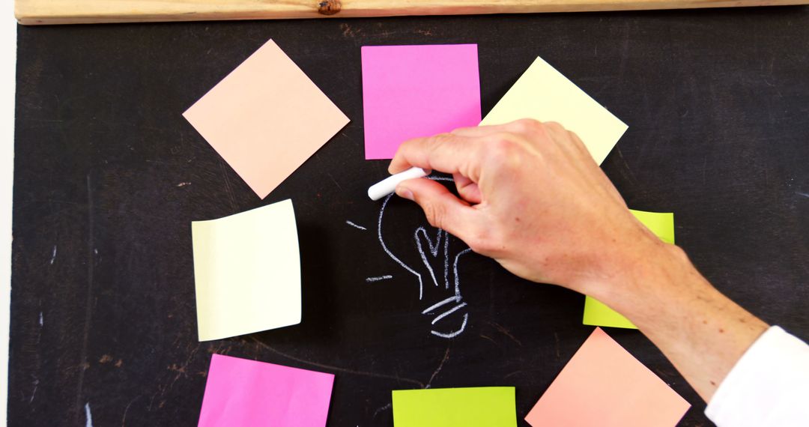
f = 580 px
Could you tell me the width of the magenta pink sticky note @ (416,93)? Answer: 0.082 m
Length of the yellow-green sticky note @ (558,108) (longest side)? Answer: 0.081 m
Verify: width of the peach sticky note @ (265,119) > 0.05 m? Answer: yes
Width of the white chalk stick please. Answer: 0.009 m
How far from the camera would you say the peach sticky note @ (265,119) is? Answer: 0.380 m
